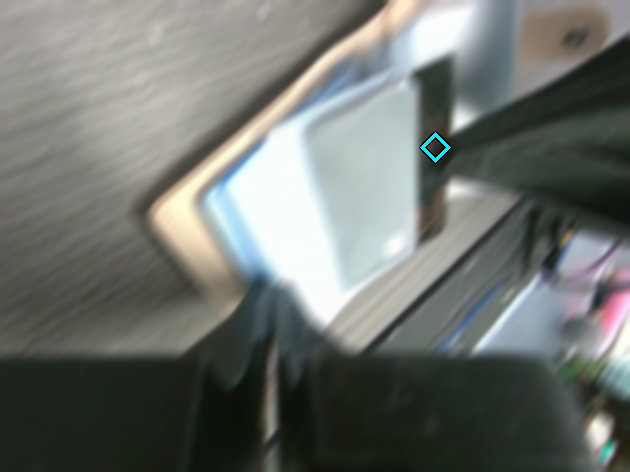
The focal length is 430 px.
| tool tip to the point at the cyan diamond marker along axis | 4 cm |
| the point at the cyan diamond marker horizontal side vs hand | right |
